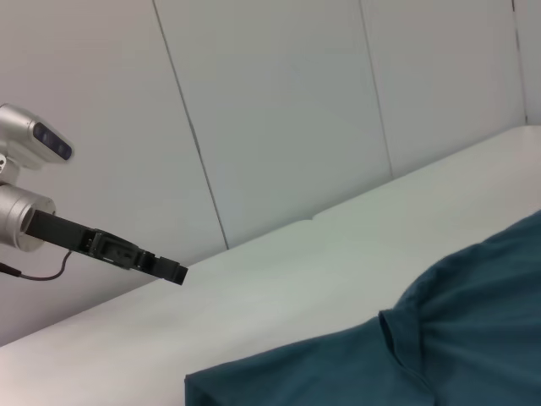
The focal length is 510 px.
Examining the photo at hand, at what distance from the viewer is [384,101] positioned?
1032 millimetres

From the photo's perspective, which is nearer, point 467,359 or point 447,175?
point 467,359

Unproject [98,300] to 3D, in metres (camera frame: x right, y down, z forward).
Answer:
(-0.286, 0.156, 0.833)

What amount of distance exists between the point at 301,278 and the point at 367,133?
1.411 feet

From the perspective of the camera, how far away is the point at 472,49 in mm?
1112

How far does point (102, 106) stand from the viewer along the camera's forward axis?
2.591 ft

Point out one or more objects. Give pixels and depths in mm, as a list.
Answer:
- shirt [440, 355]: 453 mm

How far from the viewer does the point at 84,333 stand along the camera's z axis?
71.8cm

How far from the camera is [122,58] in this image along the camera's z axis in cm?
79.1

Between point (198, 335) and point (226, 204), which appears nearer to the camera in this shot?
point (198, 335)

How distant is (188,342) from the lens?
0.614 meters

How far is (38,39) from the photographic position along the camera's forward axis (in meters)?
0.736

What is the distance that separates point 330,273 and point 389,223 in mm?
177

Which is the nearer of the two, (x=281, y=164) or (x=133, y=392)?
(x=133, y=392)

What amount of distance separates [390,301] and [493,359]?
6.40 inches

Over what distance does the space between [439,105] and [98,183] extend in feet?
2.346

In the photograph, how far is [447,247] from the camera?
679 mm

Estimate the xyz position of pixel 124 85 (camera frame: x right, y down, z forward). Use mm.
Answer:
(-234, -184, 799)
